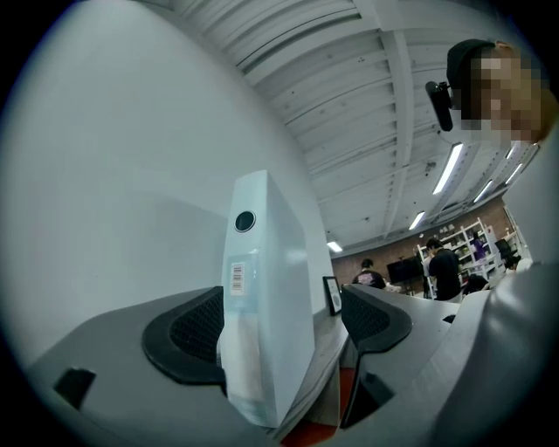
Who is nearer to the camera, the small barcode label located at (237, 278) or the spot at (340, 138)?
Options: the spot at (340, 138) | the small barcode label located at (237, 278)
the small barcode label located at (237, 278)
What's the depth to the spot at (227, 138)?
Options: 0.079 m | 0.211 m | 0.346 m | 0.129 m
0.346 m
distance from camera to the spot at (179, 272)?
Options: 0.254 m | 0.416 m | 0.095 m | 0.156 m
0.156 m
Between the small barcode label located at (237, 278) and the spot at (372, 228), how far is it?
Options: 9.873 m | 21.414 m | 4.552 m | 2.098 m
4.552 m
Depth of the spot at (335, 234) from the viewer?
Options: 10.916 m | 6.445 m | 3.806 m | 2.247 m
3.806 m
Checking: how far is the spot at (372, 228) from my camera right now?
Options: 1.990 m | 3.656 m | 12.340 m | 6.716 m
3.656 m
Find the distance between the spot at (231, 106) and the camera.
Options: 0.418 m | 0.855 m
0.418 m
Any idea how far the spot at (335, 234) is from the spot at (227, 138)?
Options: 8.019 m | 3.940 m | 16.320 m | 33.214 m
3.940 m
